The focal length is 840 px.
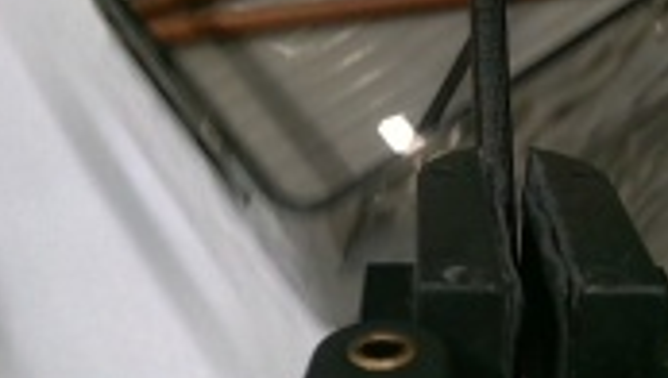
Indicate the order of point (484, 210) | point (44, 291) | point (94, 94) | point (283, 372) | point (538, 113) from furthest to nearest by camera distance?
point (94, 94) → point (44, 291) → point (283, 372) → point (538, 113) → point (484, 210)

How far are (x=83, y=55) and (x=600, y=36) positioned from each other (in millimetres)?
191

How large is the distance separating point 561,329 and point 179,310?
0.190 meters

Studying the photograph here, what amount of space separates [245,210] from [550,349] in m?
0.174

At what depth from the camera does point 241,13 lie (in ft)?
0.953

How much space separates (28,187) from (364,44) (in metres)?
0.119

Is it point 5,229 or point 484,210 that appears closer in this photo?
point 484,210

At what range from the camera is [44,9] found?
0.319m

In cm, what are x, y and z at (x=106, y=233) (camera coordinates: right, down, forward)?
(-6.9, 1.3, 26.7)

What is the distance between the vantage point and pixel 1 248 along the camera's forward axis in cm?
26.9

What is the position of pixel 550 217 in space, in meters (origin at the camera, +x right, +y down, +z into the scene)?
(0.022, 0.003, 0.084)

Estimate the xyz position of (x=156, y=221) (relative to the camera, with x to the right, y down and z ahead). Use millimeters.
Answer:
(-54, 10, 267)

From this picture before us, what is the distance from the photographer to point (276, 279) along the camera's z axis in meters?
0.251

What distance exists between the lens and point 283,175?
0.876 ft

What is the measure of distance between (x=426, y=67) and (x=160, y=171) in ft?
0.306

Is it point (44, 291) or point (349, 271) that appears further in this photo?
point (44, 291)

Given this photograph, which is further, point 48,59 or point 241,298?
point 48,59

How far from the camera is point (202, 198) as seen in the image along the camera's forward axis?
0.269 m

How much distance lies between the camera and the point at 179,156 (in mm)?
278

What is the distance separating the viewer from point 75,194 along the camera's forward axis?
0.906 feet

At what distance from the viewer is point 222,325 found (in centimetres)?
24.6

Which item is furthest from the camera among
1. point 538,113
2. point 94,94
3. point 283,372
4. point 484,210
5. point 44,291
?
point 94,94
